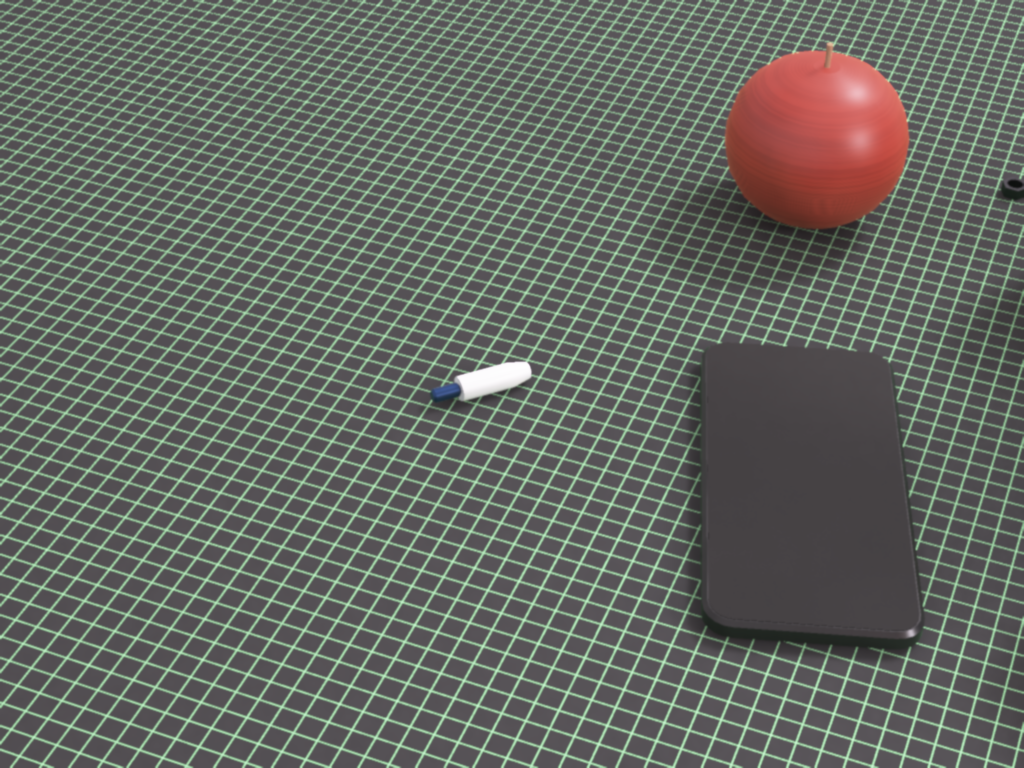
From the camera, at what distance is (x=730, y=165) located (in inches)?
31.82

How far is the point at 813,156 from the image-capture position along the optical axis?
774mm

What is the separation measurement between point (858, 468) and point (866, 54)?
1.026 ft

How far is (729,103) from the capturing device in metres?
0.897

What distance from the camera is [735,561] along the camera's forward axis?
0.652 meters

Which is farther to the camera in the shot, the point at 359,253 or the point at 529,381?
the point at 359,253

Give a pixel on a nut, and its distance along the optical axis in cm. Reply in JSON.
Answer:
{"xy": [1013, 188], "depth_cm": 83.9}

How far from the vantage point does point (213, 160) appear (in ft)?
2.784

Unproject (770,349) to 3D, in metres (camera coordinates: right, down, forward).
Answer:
(0.098, -0.013, 0.742)

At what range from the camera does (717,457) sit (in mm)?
693

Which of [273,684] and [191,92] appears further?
[191,92]

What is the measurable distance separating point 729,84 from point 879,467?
0.914 feet

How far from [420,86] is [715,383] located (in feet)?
0.829

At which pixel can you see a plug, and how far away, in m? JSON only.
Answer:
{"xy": [483, 382], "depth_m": 0.723}

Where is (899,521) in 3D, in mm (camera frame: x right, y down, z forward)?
(133, 47, 670)

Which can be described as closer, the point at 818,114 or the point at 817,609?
the point at 817,609

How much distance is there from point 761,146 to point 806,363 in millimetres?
100

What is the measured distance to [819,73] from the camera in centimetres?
78.4

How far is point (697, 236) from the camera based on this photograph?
814 mm
